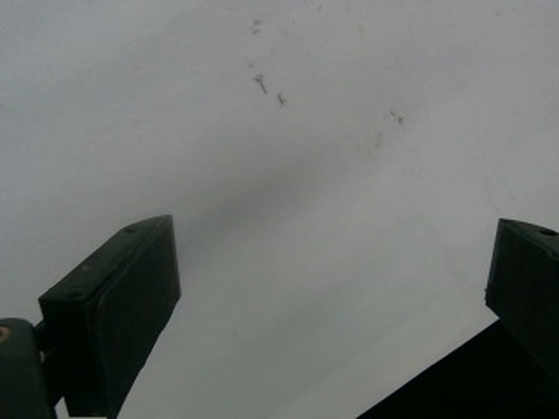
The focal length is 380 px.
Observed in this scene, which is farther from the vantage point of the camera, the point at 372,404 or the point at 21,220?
the point at 372,404

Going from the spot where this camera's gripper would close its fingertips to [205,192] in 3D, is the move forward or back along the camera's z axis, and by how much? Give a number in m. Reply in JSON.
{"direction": "forward", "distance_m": 0.039}

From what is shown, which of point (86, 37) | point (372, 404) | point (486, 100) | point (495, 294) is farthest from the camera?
point (372, 404)

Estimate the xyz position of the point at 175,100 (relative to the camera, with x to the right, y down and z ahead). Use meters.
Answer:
(-0.039, -0.041, 0.143)

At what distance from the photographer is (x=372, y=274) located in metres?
0.175

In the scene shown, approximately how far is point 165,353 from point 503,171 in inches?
6.95

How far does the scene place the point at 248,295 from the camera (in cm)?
16.5

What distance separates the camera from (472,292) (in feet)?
0.619

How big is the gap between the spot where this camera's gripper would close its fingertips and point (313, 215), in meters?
0.050

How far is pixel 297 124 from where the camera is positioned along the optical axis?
0.153 m

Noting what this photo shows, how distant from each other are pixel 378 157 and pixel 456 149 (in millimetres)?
39

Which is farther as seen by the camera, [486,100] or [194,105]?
[486,100]

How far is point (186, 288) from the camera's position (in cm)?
15.9

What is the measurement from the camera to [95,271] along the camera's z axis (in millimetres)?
72

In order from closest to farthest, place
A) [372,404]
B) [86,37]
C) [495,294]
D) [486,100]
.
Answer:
[495,294] → [86,37] → [486,100] → [372,404]

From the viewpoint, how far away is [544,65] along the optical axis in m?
0.170

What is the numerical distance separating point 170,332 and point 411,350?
11.7 cm

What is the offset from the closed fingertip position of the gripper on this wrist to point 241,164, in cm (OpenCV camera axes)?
(-2.9, -2.5, 4.0)

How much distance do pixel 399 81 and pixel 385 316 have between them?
109 millimetres

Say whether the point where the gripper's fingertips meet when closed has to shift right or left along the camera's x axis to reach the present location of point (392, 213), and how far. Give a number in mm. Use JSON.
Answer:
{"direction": "right", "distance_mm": 37}

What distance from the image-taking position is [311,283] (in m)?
0.170

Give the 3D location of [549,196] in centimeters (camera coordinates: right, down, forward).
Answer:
(13.7, -0.7, 18.6)

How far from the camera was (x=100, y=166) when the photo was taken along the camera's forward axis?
0.143 metres

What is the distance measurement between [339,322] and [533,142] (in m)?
0.127

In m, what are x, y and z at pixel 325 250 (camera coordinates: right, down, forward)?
(0.021, 0.018, 0.167)

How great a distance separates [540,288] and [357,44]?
0.114 meters

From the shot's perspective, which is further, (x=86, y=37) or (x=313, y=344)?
(x=313, y=344)
